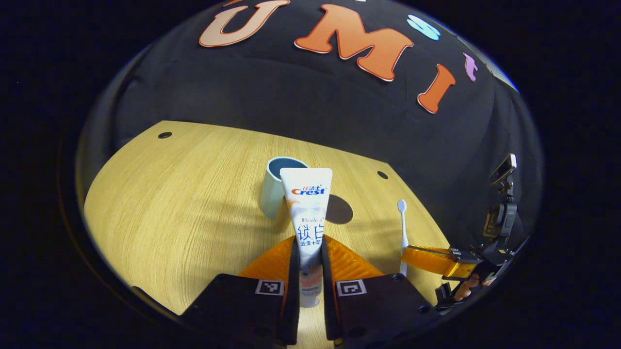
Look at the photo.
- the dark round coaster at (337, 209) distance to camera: 357 mm
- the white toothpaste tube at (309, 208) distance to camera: 120 mm
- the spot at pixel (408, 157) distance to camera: 680 mm
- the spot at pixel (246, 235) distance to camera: 232 mm
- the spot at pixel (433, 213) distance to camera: 631 mm
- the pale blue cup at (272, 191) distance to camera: 249 mm
